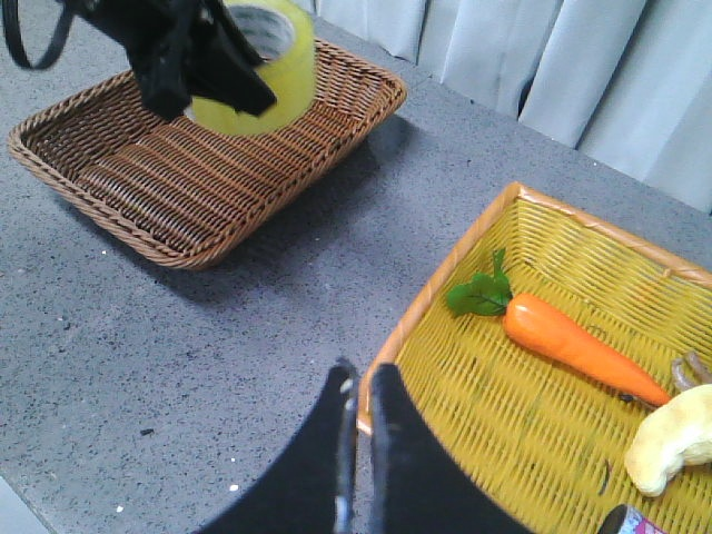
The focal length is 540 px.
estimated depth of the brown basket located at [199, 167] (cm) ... 56
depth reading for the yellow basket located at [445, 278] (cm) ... 43
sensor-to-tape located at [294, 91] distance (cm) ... 40
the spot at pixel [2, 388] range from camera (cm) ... 41
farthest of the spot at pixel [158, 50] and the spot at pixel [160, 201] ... spot at pixel [160, 201]
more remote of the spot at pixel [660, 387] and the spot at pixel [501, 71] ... spot at pixel [501, 71]
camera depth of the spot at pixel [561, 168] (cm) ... 63
